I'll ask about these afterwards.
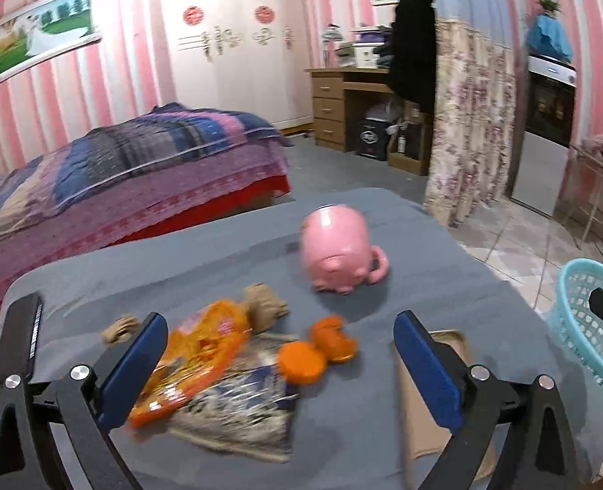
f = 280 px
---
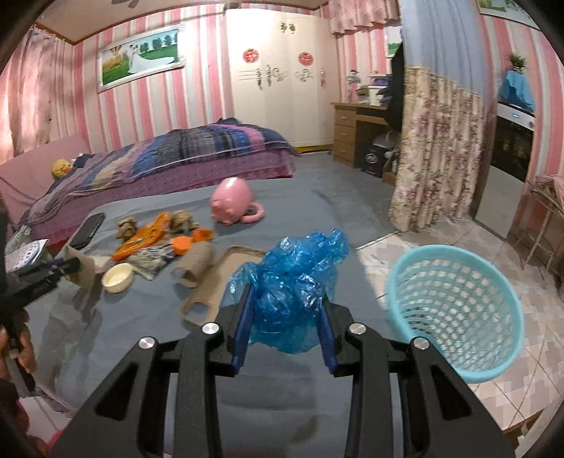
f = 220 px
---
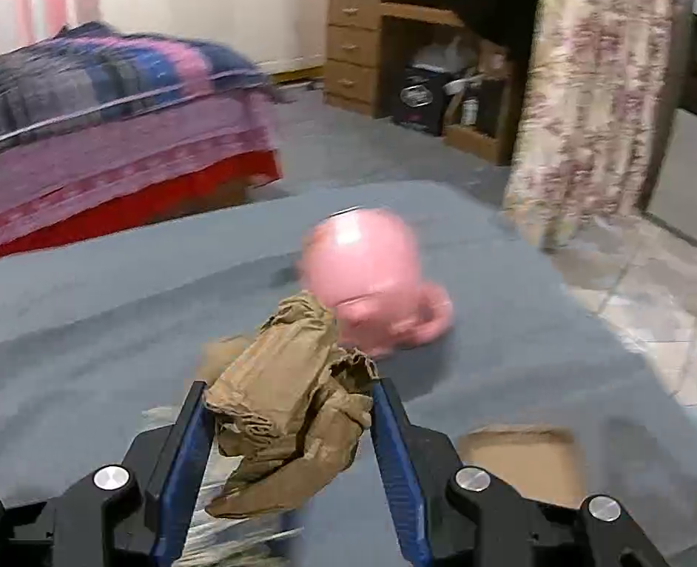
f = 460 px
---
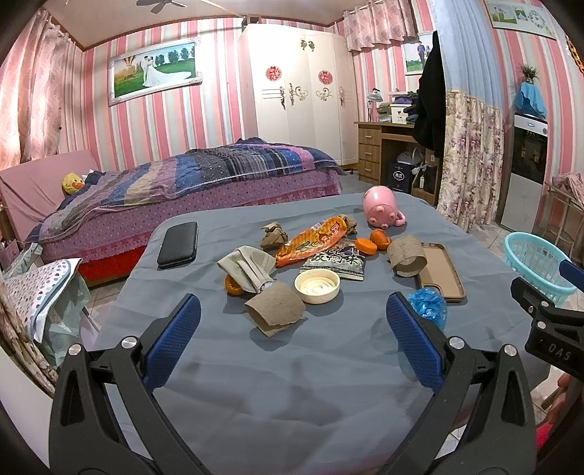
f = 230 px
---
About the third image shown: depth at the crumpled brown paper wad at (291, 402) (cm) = 9.7
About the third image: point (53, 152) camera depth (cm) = 83.9
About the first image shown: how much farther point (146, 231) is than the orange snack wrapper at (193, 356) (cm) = 77.5
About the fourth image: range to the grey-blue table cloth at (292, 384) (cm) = 18.6
